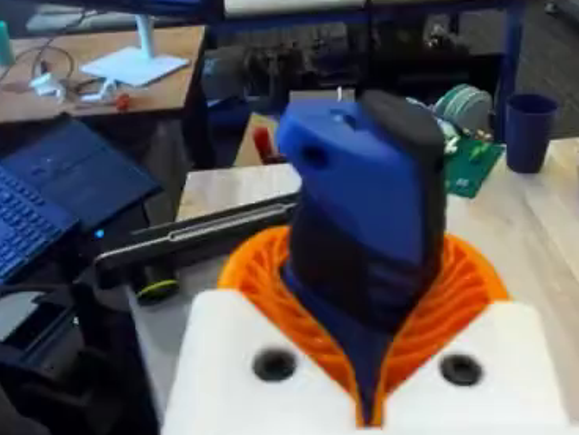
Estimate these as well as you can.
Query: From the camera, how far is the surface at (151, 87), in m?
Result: I'd say 1.54 m.
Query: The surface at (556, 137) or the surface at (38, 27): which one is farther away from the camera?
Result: The farther one is the surface at (556, 137).
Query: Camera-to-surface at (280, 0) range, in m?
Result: Roughly 2.11 m from the viewpoint.
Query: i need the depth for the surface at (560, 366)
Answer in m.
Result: I'd say 0.55 m.
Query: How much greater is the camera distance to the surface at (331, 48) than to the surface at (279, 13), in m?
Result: It's 0.82 m deeper.
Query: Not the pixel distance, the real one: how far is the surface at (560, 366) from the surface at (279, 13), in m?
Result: About 1.79 m, straight-line.
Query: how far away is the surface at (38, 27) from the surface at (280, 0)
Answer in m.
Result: 0.83 m
